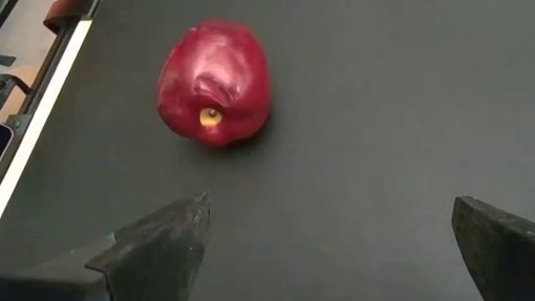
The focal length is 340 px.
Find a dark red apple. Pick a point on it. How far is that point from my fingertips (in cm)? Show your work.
Where the fingertips would meet: pixel (338, 206), depth ≈ 10.9 cm
Dark red apple: pixel (214, 82), depth ≈ 19.2 cm
Ahead = object depth - fingertip depth = 19.2 - 10.9 = 8.3 cm
Right of the fingertips ≈ -6.2 cm
Down from the fingertips ≈ -5.6 cm
Total distance = sqrt(ahead^2 + right^2 + down^2) = sqrt(8.3^2 + (-6.2)^2 + (-5.6)^2) = 11.8 cm
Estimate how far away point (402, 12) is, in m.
0.266
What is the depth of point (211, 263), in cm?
21.3
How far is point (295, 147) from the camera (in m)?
0.235
